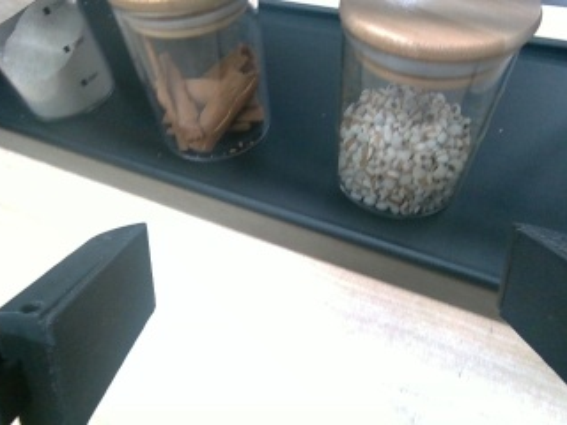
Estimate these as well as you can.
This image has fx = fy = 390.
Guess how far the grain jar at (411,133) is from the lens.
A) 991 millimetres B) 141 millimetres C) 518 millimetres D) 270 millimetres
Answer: B
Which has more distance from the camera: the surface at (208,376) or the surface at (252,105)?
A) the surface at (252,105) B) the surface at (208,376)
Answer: A
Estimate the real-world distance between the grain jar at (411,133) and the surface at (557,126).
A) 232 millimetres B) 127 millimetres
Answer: B
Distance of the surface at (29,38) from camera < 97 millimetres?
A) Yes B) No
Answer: B
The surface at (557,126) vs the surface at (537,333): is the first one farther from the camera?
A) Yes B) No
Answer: A
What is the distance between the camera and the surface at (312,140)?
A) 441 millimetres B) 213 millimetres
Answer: B
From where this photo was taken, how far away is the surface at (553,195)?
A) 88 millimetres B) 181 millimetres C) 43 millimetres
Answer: B
